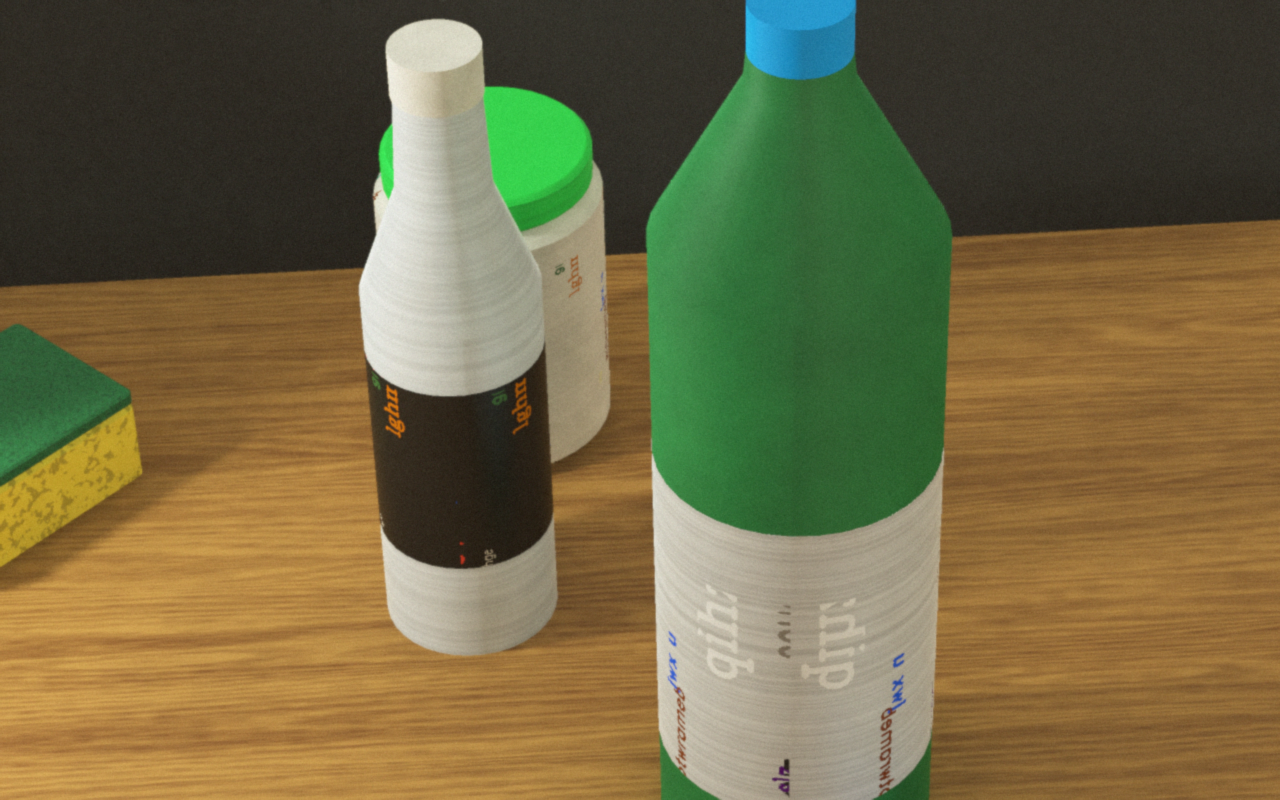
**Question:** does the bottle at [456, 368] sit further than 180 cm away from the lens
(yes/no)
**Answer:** No

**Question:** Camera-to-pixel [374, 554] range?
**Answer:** 125.7 cm

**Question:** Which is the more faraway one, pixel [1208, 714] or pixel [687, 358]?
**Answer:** Pixel [1208, 714]

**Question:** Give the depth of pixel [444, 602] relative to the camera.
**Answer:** 120.0 cm

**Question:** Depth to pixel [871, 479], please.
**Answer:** 101.6 cm

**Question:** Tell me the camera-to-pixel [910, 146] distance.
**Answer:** 143.5 cm

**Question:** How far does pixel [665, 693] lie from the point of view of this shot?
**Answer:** 110.3 cm

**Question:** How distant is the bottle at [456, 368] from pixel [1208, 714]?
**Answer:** 28.1 cm

